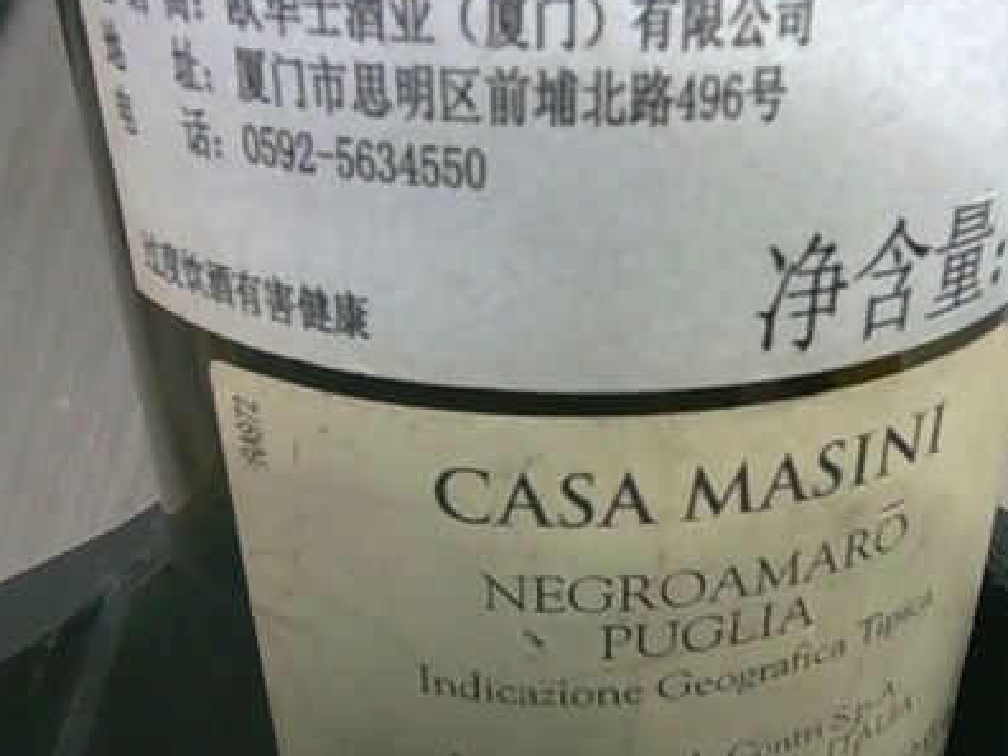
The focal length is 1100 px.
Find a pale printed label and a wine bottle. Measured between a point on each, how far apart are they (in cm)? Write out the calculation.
Pale printed label: pixel (617, 622), depth ~ 6.7 cm
Wine bottle: pixel (579, 14), depth ~ 5.0 cm
Difference across the image ~ 3.2 cm
Depth difference = 6.7 - 5.0 = 1.7 cm
Distance = sqrt(difference across the image**2 + depth difference**2) = sqrt(3.2**2 + 1.7**2) = 3.6 cm
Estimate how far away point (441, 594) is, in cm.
6.7
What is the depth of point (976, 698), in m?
0.10
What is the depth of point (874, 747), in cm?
8.1
